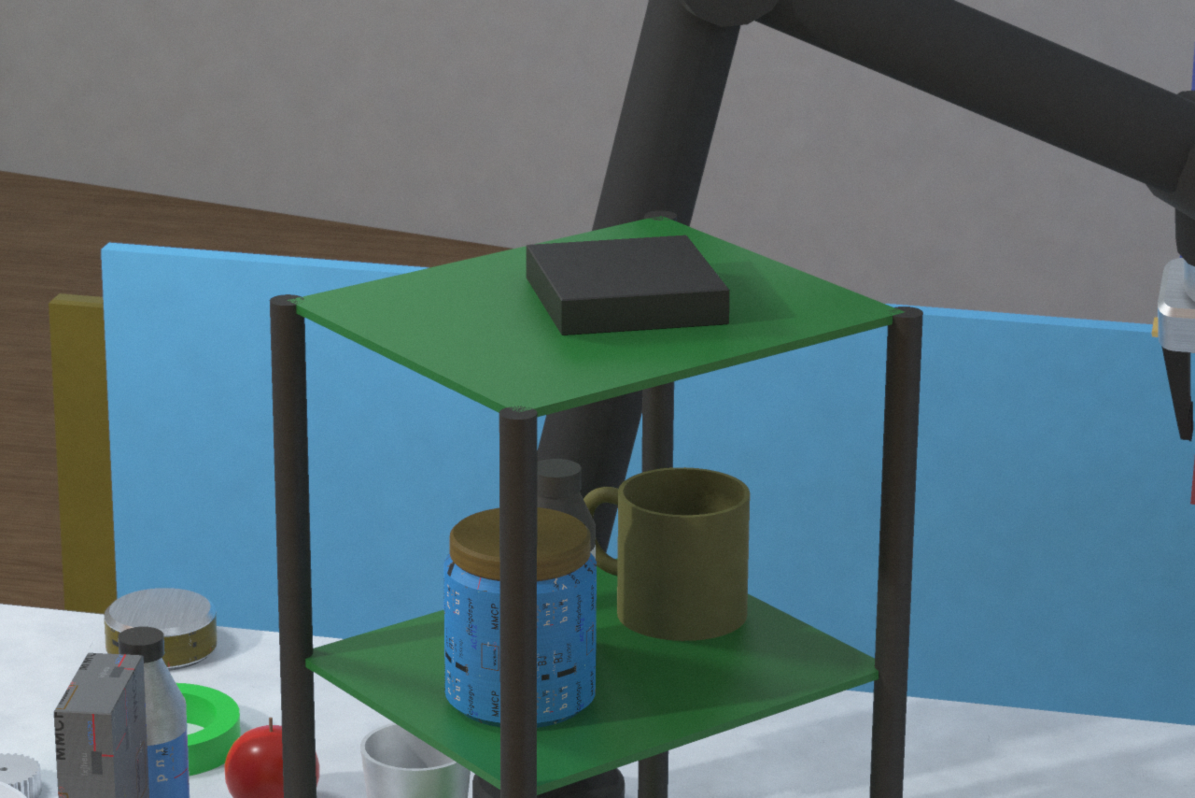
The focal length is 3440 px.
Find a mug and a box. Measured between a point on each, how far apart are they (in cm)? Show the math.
Mug: at (679, 552), depth ≈ 208.4 cm
Box: at (626, 285), depth ≈ 196.6 cm
Difference across the image ≈ 16.1 cm
Depth difference = 208.4 - 196.6 = 11.8 cm
Distance = √(difference across the image² + depth difference²) = √(16.1² + 11.8²) = 20.0 cm
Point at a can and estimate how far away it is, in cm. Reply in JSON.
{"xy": [170, 616], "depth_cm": 261.2}
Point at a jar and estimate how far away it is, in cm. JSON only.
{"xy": [555, 618], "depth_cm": 196.4}
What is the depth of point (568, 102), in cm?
570.9
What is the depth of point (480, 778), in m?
2.36
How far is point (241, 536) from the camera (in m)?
3.05
